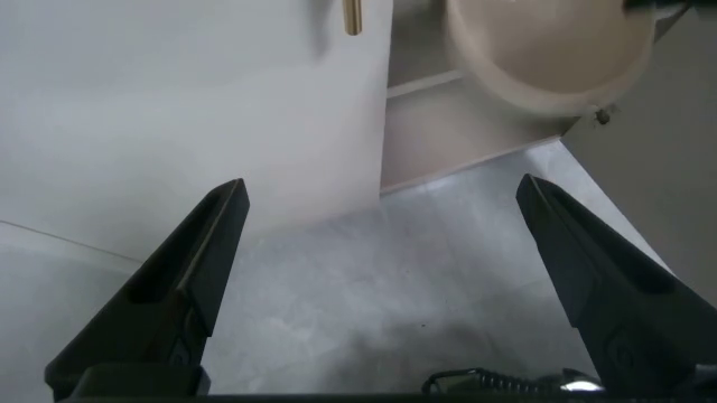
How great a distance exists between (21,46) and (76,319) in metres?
0.408

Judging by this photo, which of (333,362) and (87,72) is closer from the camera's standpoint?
(87,72)

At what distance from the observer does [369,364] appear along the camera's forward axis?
2.245ft

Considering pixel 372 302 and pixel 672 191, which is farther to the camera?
pixel 372 302

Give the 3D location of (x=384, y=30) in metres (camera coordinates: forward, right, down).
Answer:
(0.271, 0.021, -0.130)

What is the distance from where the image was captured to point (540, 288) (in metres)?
0.717

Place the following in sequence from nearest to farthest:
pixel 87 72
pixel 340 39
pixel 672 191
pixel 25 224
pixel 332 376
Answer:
1. pixel 87 72
2. pixel 340 39
3. pixel 25 224
4. pixel 672 191
5. pixel 332 376

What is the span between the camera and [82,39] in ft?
0.627

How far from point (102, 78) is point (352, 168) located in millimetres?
310

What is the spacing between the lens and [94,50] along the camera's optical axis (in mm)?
200

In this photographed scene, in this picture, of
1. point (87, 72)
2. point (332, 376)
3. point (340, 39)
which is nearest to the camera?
point (87, 72)

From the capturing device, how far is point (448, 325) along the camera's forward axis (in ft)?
2.299

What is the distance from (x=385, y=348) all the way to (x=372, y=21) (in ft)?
1.958

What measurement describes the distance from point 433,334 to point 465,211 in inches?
10.42

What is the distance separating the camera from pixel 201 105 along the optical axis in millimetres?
269

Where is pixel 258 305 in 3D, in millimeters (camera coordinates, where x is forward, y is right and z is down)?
(729, -197, 203)

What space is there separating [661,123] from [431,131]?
34.1 cm

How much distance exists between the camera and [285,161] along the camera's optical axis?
0.398m

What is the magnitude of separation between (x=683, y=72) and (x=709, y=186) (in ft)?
0.521

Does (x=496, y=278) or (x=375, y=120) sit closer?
(x=375, y=120)

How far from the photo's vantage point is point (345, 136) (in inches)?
15.60

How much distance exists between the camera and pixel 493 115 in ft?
2.296

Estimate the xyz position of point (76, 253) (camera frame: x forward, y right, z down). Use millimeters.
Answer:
(415, -323, 57)
